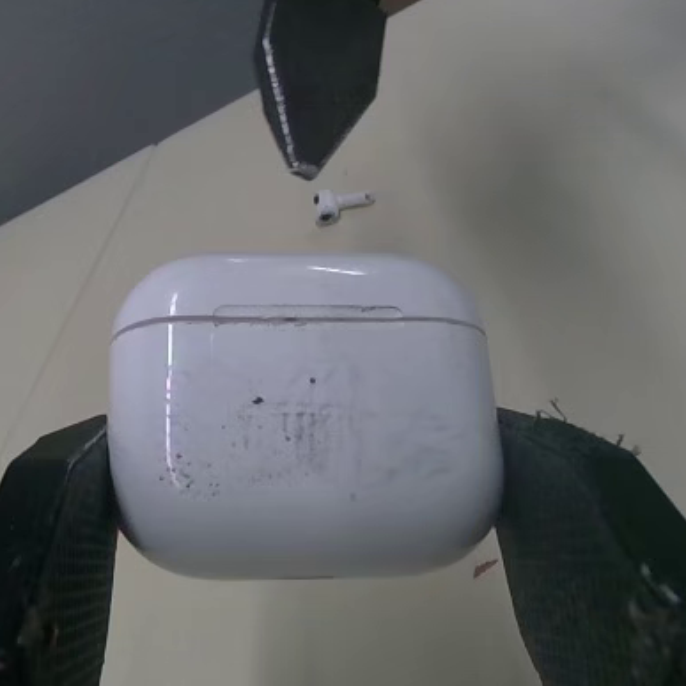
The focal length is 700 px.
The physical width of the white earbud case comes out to two inches.
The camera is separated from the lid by four inches.
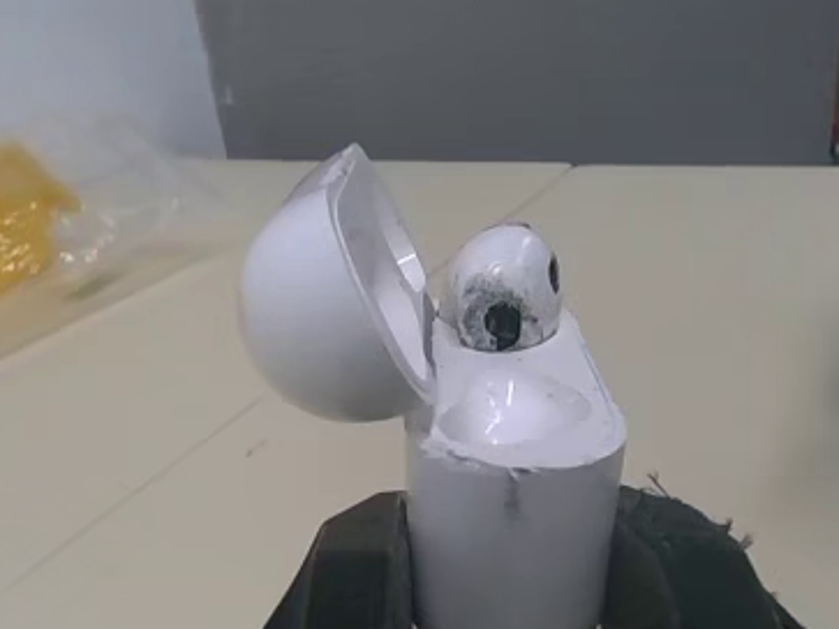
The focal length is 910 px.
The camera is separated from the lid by three inches.
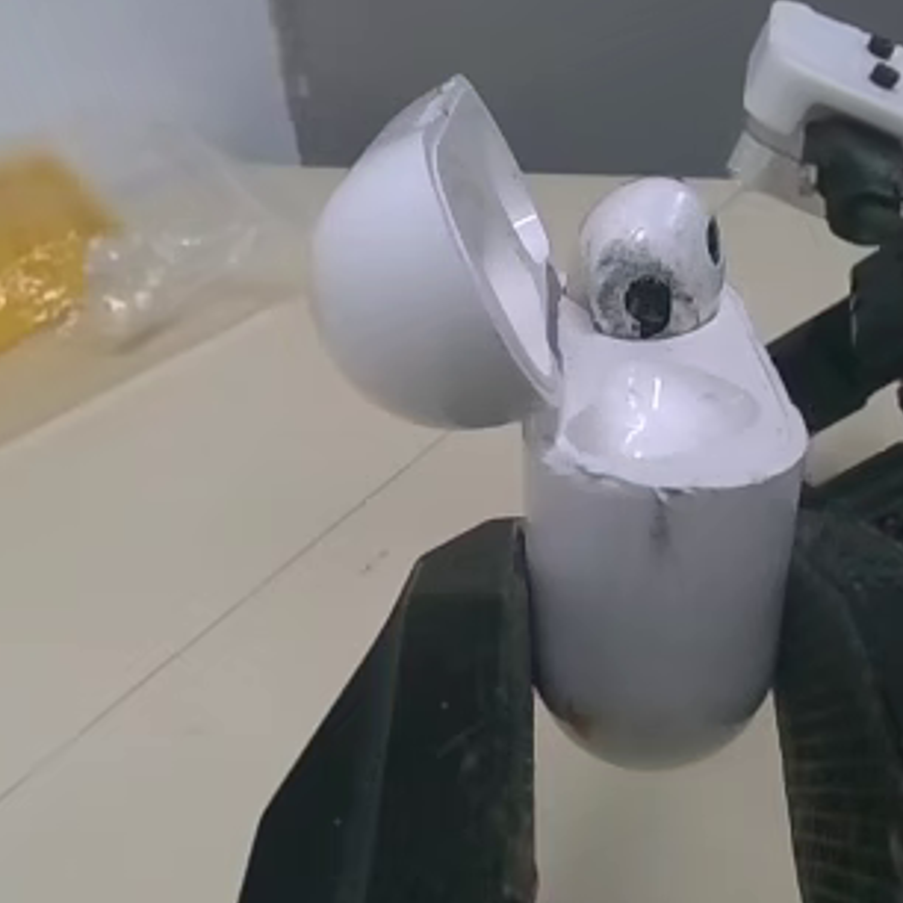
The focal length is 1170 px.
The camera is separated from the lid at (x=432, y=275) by three inches.
